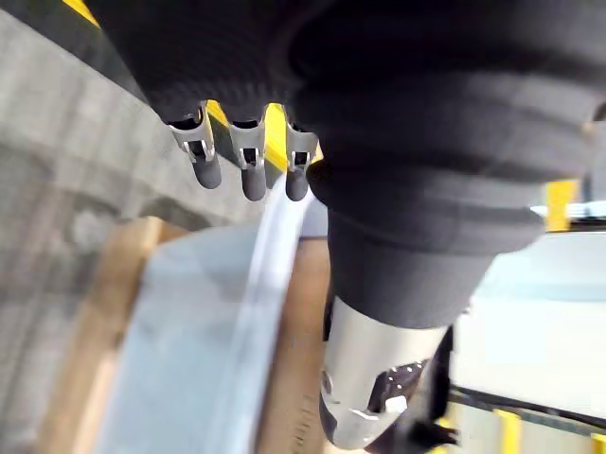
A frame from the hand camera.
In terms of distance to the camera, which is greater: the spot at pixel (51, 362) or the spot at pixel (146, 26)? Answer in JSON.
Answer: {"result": "spot at pixel (51, 362)"}
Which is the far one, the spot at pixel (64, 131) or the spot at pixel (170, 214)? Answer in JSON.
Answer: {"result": "spot at pixel (170, 214)"}
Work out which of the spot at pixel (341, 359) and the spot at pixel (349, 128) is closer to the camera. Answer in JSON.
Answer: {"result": "spot at pixel (349, 128)"}
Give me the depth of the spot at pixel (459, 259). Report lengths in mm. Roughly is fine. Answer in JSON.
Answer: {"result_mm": 67}
